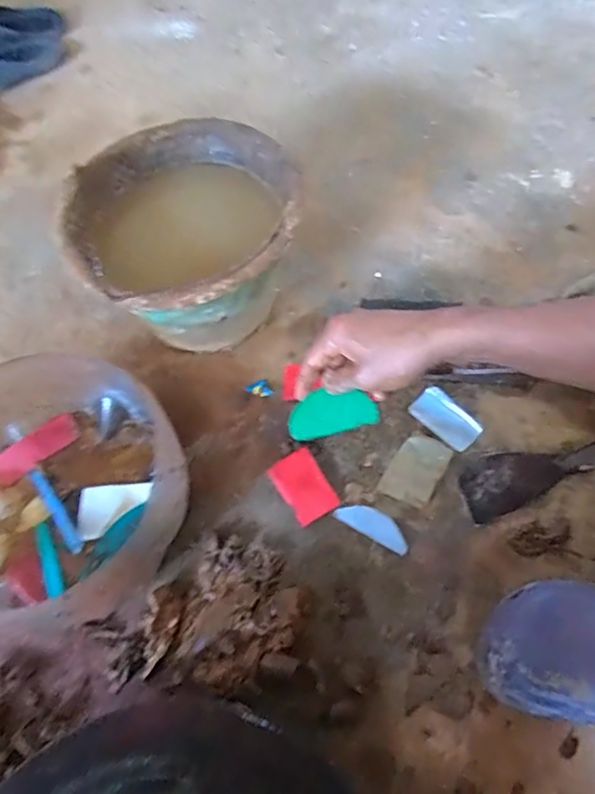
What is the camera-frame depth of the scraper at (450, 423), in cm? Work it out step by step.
Edges: (419, 396), (472, 444)
Physical size across the view ≈ 7.9 cm
Size in the image = √((472 − 419)² + (444 − 396)²) = 72 px
Focal length ≈ 550 px
Distance from the camera = focal length × physical size ÷ size in the image = 550 × 7.9 ÷ 72 = 60.3 cm
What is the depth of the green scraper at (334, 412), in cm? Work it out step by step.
Edges: (287, 426), (377, 402)
Physical size across the view ≈ 8.9 cm
Size in the image = √((377 − 287)² + (426 − 402)²) = 93 px
Distance from the camera = focal length × physical size ÷ size in the image = 550 × 8.9 ÷ 93 = 52.6 cm
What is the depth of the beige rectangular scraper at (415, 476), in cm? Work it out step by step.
Edges: (433, 438), (398, 501)
Physical size across the view ≈ 7.6 cm
Size in the image = √((433 − 398)² + (501 − 438)²) = 72 px
Distance from the camera = focal length × physical size ÷ size in the image = 550 × 7.6 ÷ 72 = 58.1 cm
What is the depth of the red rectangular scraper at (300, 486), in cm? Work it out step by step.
Edges: (285, 457), (322, 517)
Physical size across the view ≈ 7.4 cm
Size in the image = √((322 − 285)² + (517 − 457)²) = 70 px
Distance from the camera = focal length × physical size ÷ size in the image = 550 × 7.4 ÷ 70 = 58.1 cm
